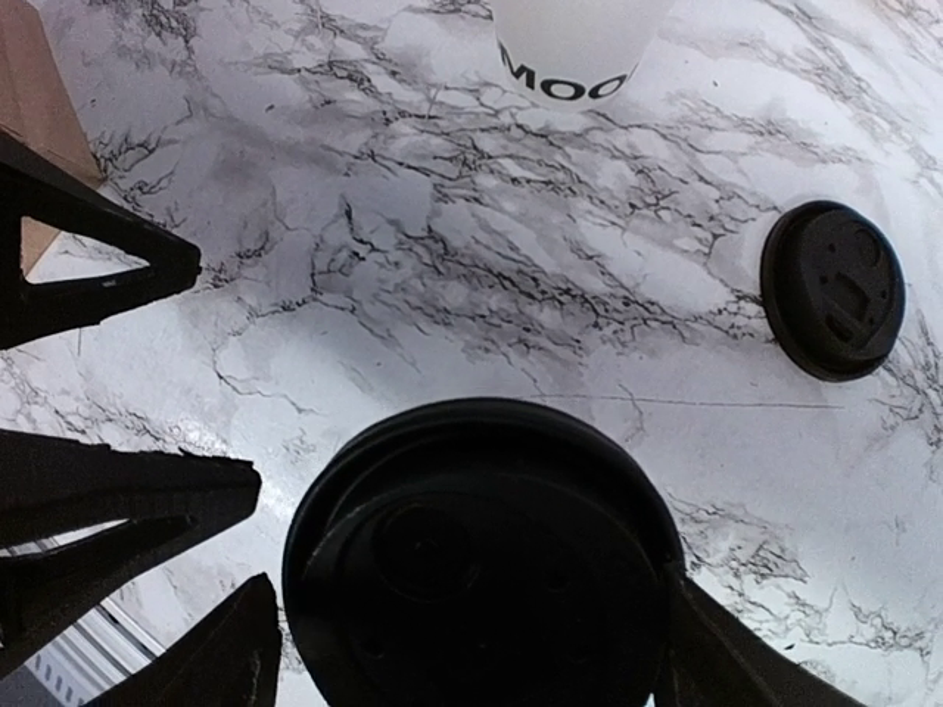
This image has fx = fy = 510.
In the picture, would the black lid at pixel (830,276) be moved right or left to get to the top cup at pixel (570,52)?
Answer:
Left
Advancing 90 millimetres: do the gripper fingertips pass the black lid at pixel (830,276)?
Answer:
Nope
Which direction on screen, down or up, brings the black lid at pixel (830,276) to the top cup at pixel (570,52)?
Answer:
Up
